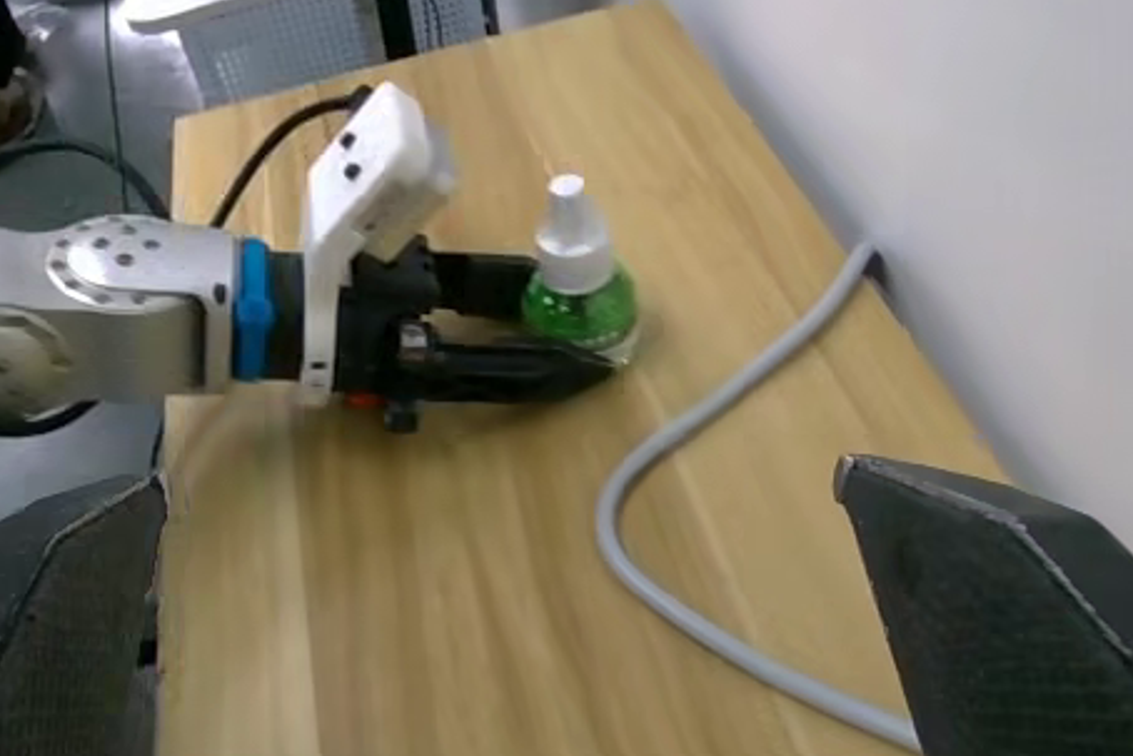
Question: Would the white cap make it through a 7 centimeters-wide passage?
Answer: Yep

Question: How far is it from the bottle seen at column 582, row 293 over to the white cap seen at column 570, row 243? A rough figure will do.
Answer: Approx. 2 centimeters

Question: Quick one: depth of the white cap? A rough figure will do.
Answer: Approx. 38 centimeters

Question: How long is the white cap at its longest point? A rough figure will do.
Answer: Approx. 5 centimeters

